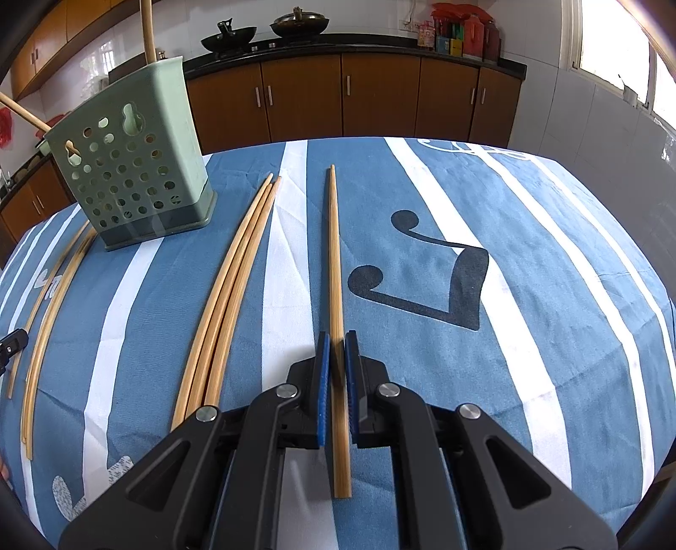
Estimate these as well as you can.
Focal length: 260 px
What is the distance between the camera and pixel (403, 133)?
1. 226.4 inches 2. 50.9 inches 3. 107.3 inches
2.
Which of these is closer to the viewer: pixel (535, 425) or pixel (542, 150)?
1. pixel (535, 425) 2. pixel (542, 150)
1.
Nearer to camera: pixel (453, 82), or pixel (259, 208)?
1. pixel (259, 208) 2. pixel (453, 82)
1.
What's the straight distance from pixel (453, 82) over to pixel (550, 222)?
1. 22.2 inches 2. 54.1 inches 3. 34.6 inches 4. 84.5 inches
2.
